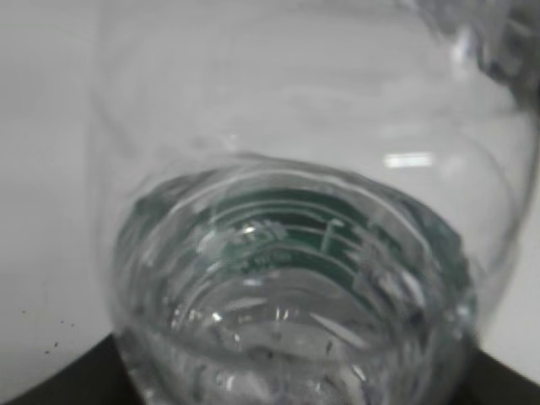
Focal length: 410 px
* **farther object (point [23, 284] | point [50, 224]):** Point [50, 224]
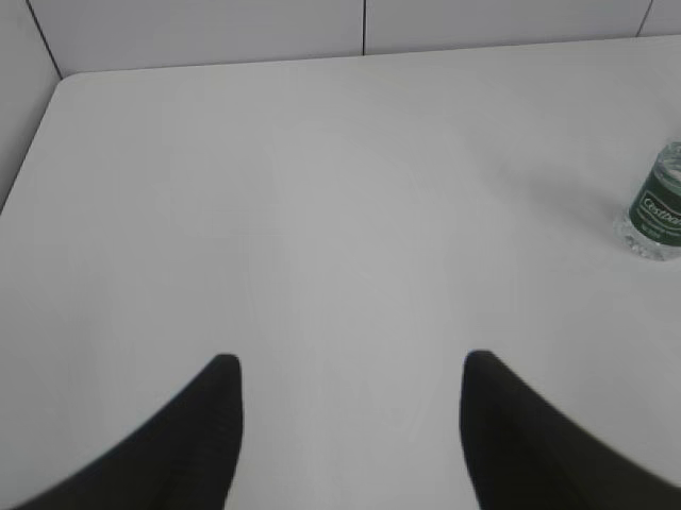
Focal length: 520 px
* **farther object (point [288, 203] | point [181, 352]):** Point [288, 203]
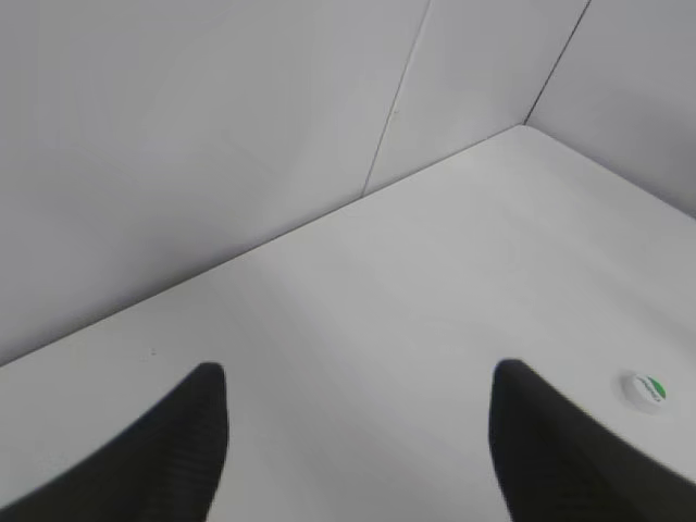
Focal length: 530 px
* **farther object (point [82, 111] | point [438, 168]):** Point [438, 168]
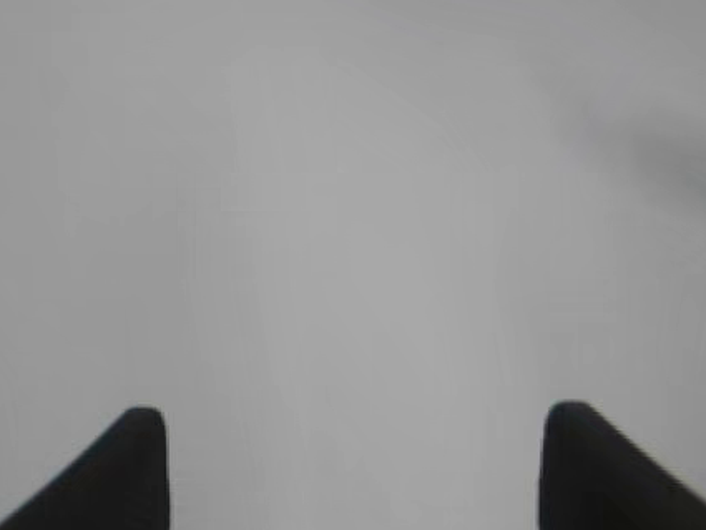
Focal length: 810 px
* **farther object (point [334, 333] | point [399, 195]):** Point [399, 195]
